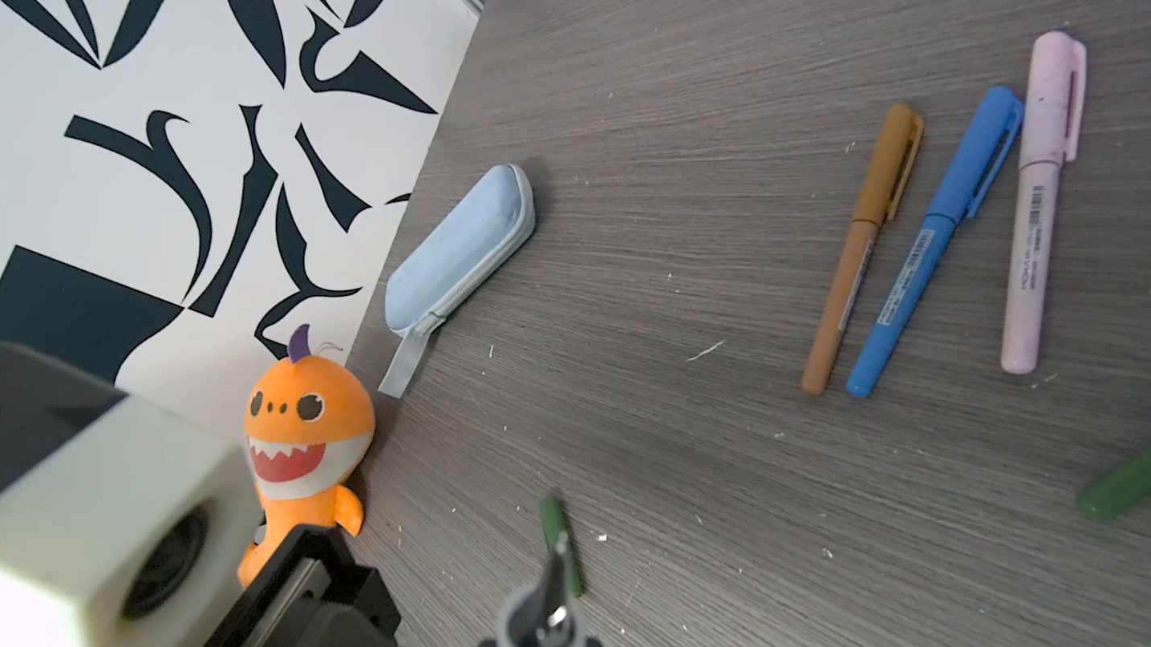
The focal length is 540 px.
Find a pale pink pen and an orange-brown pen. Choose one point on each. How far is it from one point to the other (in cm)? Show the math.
Pale pink pen: pixel (1055, 86), depth ~ 22.2 cm
Orange-brown pen: pixel (895, 150), depth ~ 25.7 cm
Offset across the image ~ 4.6 cm
Depth offset = 25.7 - 22.2 = 3.5 cm
Distance = sqrt(offset across the image**2 + depth offset**2) = sqrt(4.6**2 + 3.5**2) = 5.8 cm
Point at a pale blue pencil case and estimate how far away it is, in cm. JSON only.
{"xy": [488, 224], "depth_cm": 43.5}
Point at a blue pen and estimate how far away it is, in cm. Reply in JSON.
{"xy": [997, 120], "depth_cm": 23.1}
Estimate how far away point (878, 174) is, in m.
0.26
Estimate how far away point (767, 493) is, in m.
0.26
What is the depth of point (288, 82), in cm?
58.6
